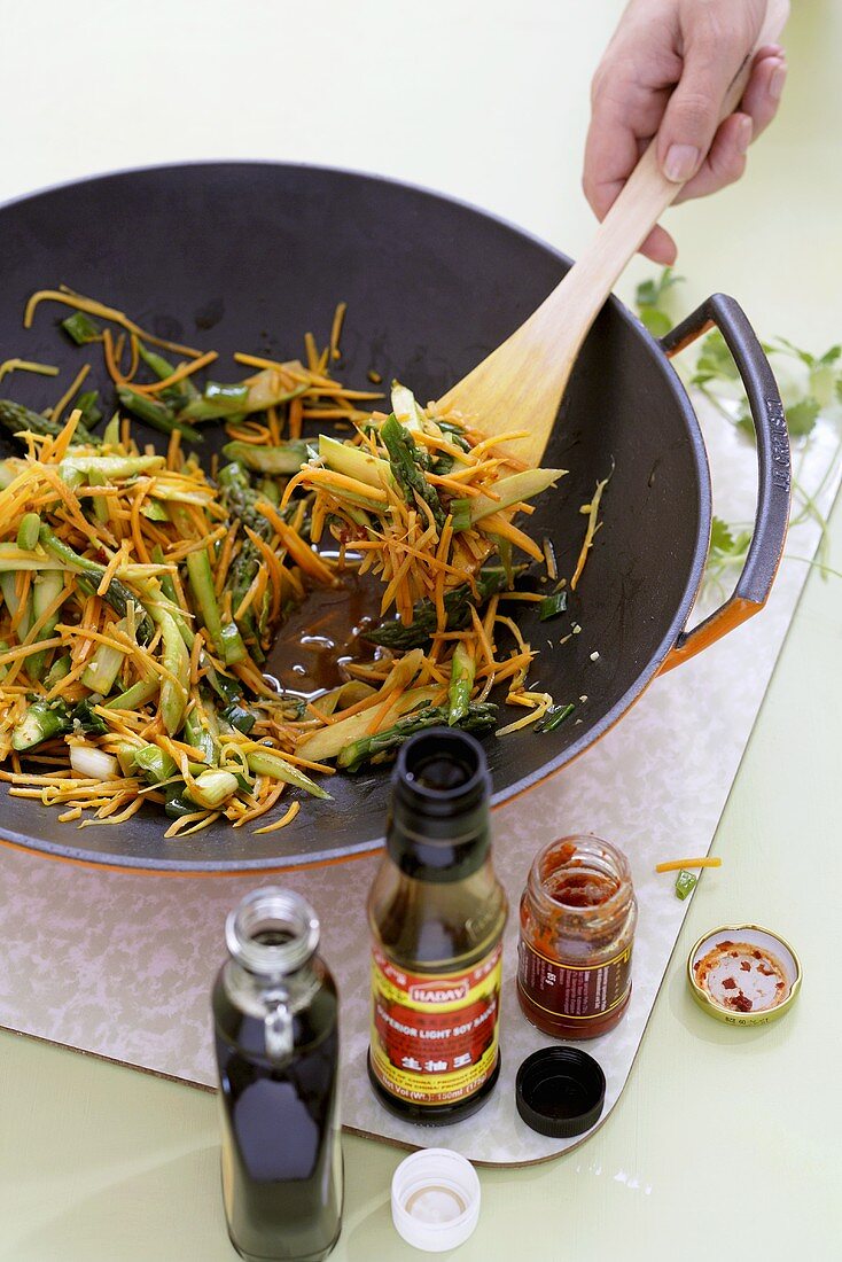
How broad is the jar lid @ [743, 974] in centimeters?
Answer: 4.9cm
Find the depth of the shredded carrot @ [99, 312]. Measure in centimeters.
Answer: 107.0cm
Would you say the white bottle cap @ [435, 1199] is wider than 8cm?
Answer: no
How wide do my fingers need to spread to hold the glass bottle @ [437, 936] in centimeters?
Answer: 4.7cm
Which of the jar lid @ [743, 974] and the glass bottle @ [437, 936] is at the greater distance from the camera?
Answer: the jar lid
